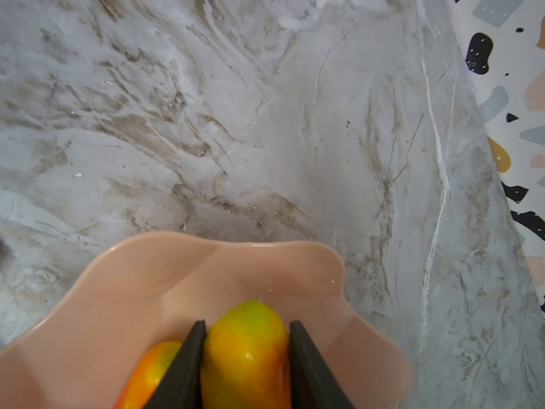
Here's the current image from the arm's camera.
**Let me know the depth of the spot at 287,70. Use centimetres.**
Roughly 20.0 centimetres.

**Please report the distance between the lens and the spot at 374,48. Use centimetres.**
Maybe 24.8 centimetres.

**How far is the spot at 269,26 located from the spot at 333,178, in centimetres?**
Roughly 13.5 centimetres.

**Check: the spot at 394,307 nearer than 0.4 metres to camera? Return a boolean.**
true

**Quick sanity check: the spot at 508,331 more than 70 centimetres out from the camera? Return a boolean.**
false

